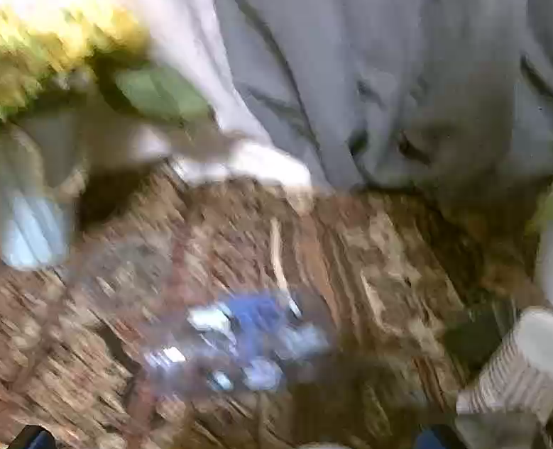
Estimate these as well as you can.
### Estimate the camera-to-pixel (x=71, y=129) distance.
36.7 cm

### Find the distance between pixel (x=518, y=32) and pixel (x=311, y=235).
32.3 cm

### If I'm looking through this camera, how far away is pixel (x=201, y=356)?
25.2 cm

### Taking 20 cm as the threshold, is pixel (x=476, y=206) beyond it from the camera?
Yep

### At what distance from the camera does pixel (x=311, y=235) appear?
49.5 cm

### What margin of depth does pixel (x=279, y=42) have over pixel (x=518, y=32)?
8.1 cm

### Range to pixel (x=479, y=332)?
30.3 cm

